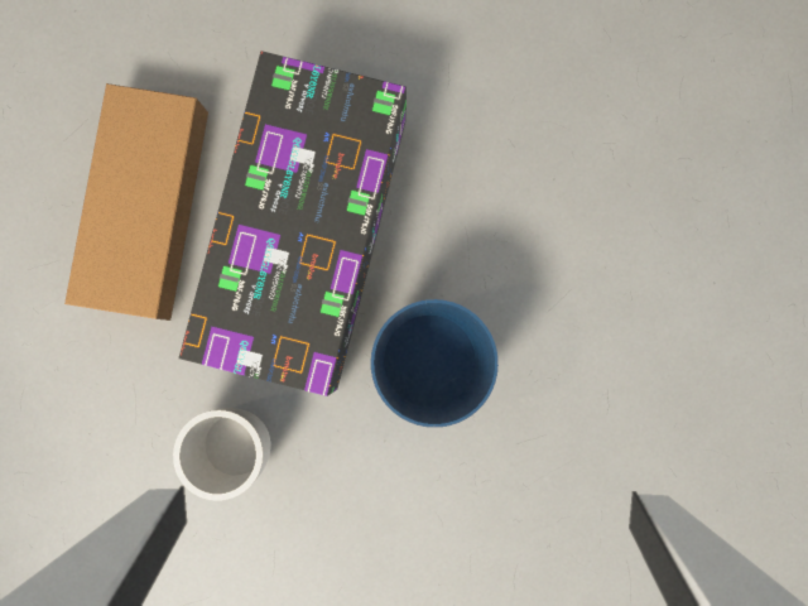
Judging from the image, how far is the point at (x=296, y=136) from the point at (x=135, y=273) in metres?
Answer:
0.14 metres.
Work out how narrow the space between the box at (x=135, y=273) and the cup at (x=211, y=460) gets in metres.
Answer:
0.07 metres.
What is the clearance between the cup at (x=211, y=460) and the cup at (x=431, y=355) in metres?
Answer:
0.08 metres.
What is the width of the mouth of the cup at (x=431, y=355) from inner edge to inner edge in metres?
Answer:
0.07 metres.
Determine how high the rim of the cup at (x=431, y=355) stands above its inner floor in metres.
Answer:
0.08 metres.
